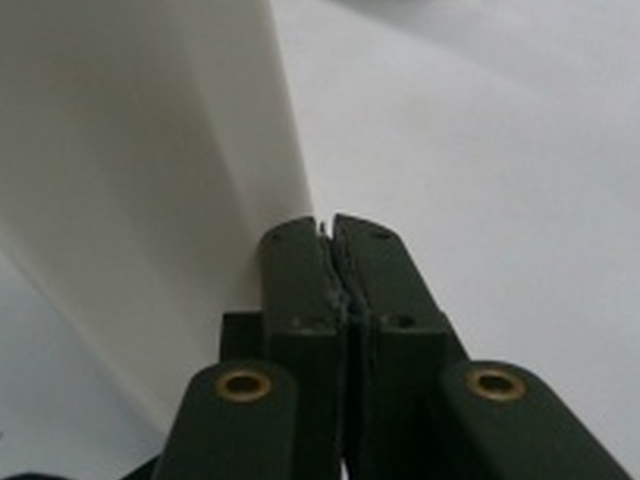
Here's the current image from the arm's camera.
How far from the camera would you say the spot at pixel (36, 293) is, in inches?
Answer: 7.2 in.
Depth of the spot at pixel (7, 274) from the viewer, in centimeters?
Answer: 18.7 cm.
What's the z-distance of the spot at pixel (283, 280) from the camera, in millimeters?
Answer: 91 mm.
